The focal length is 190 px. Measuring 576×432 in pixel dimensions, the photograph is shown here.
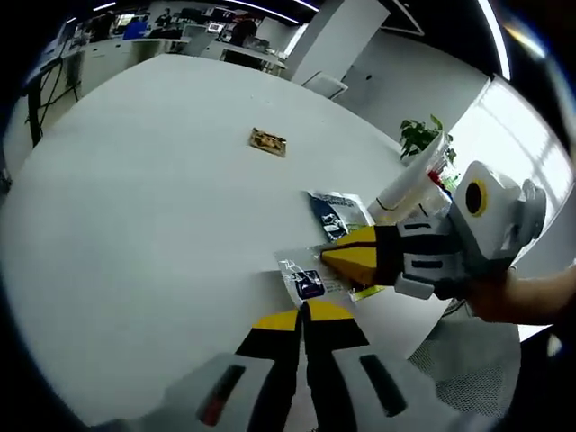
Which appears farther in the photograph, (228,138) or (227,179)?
(228,138)

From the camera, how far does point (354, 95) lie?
9.166 ft

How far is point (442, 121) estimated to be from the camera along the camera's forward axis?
5.486 feet

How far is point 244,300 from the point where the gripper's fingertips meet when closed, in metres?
0.04

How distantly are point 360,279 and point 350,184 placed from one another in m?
0.23

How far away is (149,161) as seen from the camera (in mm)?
165

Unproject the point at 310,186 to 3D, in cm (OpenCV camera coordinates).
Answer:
(2.7, -4.2, 27.3)

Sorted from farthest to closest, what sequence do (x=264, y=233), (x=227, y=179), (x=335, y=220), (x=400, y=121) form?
(x=400, y=121)
(x=335, y=220)
(x=227, y=179)
(x=264, y=233)

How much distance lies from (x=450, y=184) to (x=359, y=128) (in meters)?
1.19

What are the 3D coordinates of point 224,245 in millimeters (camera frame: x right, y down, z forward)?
(-58, 26, 157)

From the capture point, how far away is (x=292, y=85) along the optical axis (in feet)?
2.63

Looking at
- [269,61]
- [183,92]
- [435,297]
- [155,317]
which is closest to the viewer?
[155,317]

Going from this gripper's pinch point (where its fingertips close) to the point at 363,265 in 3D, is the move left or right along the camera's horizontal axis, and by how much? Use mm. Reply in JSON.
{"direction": "right", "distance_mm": 56}

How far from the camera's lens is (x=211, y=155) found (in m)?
0.22

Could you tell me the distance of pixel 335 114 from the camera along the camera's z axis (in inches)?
29.04

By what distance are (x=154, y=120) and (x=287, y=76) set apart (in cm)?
281.1

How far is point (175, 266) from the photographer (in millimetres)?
123

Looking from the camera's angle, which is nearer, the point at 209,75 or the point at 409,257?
the point at 409,257

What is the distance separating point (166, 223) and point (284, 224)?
12.1 cm

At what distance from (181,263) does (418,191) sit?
331 mm

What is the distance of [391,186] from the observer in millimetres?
262

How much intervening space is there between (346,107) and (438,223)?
357.6 centimetres

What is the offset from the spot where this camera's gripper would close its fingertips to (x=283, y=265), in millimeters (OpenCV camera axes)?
(-4, -11, 19)

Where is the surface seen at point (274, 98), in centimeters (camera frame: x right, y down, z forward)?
(-5.3, -35.3, 49.3)

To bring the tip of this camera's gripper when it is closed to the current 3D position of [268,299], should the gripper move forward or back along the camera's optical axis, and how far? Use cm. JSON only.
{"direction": "forward", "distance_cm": 2.0}

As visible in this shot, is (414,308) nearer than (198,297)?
No

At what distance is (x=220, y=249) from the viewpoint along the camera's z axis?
0.15 m
